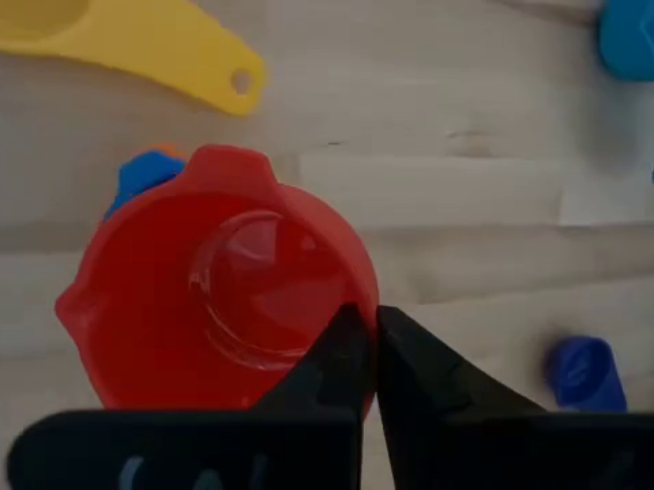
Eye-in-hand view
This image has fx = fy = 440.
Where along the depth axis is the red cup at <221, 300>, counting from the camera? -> 14.3 cm
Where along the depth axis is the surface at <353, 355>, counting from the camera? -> 7.5 cm
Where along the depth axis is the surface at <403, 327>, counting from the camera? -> 9.0 cm
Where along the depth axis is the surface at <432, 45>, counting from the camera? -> 24.6 cm
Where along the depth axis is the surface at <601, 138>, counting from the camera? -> 30.4 cm
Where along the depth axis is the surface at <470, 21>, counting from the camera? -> 25.1 cm
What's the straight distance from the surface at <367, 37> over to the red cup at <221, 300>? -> 16.5 cm
